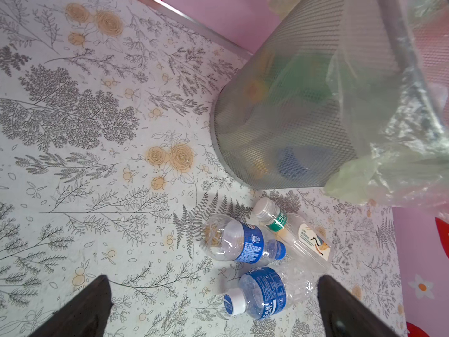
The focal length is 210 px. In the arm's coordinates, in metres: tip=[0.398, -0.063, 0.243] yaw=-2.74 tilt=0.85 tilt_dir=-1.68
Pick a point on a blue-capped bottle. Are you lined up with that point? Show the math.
Blue-capped bottle: pixel (234, 240)
Where the gripper would land, going straight down: (130, 245)
Offset right in the picture ≈ 0.130 m
Offset up in the picture ≈ 0.004 m
Picture right, in the arm's axes = (cos(yaw), sin(yaw)) = (cos(-2.74), sin(-2.74)) = (-0.920, -0.391)
Picture up, in the arm's axes = (-sin(yaw), cos(yaw)) = (0.391, -0.920)
Move = offset right × picture right + offset up × picture up = 0.130 × (-0.920, -0.391) + 0.004 × (0.391, -0.920) = (-0.118, -0.055) m
Target = tip + move = (0.398, -0.063) + (-0.118, -0.055) = (0.280, -0.118) m
Length of the move = √((-0.118)² + (-0.055)²) = 0.130 m
Lined up (within 0.02 m)? 0.130 ≥ 0.02, so no
